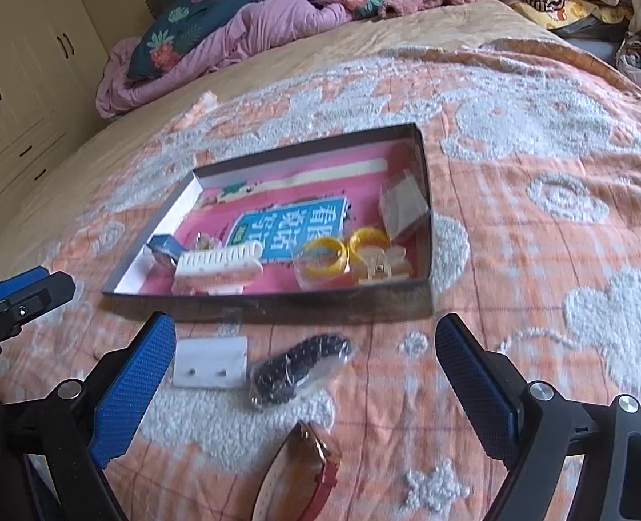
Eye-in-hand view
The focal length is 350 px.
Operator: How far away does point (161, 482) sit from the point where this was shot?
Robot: Somewhere near 19.5 cm.
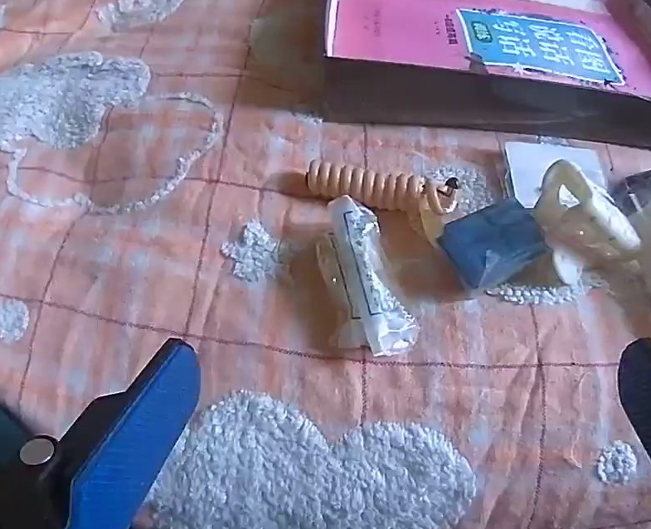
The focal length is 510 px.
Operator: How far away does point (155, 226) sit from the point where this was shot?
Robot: Somewhere near 24.0 cm.
